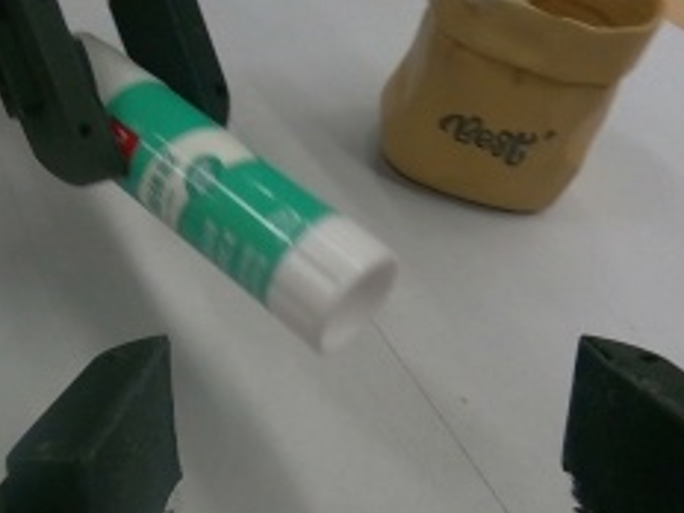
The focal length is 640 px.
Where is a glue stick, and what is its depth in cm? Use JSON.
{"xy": [305, 260], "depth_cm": 12.3}
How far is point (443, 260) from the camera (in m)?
0.231
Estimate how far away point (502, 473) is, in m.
0.182
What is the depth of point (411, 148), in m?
0.241
